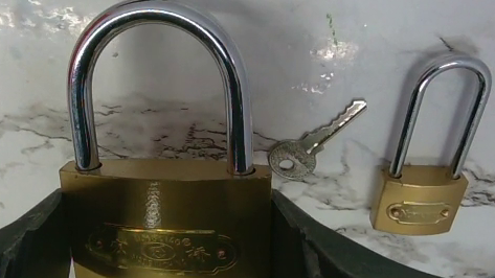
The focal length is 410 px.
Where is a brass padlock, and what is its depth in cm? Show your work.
Position in the image: (170, 233)
Opposite edges: (75, 157), (252, 157)
Size in the image = 252 - 75 = 177 px
Physical size ≈ 5.5 cm
Depth = focal length × physical size / size in the image = 410 × 5.5 / 177 = 12.7 cm
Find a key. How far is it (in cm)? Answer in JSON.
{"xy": [291, 157], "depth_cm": 16.4}
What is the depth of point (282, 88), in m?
0.149
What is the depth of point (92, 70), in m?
0.123
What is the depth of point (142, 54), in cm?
14.8
